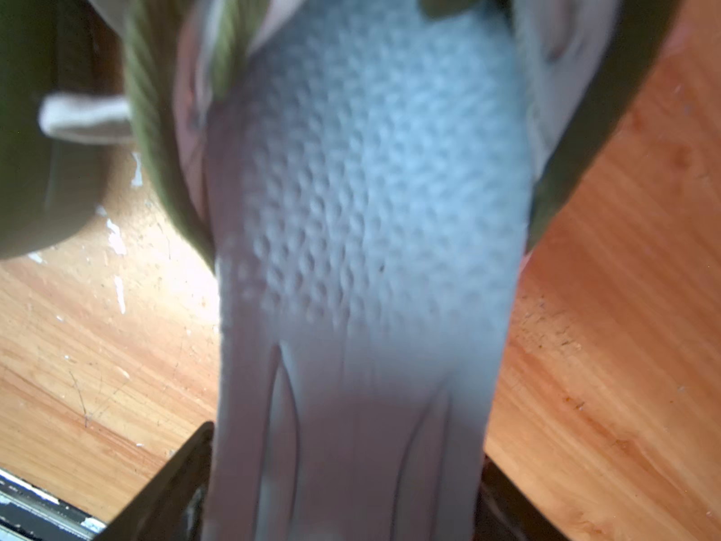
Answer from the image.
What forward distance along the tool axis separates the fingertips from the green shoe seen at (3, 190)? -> 36 millimetres.
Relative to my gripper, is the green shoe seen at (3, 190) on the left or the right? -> Left.
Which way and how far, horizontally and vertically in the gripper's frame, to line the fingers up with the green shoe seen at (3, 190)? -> 109 millimetres to the left / 63 millimetres up.
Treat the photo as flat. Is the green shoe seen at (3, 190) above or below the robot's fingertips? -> Above.
